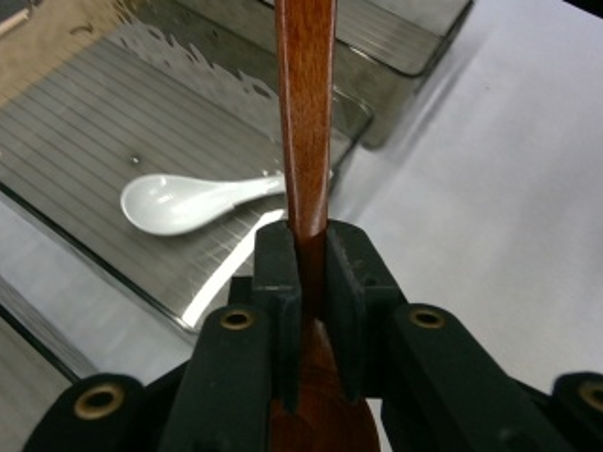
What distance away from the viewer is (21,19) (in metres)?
0.283

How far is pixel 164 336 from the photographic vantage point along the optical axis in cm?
23.4

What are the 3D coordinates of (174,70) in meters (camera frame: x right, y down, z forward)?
(-0.098, -0.120, 0.309)

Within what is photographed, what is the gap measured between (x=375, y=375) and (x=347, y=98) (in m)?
0.185

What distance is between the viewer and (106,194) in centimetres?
26.4

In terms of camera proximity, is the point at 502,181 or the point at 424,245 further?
the point at 502,181

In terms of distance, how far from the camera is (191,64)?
0.308 metres

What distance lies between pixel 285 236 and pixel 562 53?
412mm

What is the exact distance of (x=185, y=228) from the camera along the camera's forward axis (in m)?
0.251

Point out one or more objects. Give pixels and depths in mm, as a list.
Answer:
- handle [304,113]: 86 mm

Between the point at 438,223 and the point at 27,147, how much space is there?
29.1 centimetres

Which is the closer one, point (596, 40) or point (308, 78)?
point (308, 78)

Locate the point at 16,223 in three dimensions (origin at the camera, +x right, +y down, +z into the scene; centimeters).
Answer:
(-18.3, -0.2, 24.9)

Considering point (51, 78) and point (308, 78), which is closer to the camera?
point (308, 78)

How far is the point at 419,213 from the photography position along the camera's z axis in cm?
29.4

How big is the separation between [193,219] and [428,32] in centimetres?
27.7

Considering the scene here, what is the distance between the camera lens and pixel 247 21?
27.4 centimetres

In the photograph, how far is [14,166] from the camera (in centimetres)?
26.4
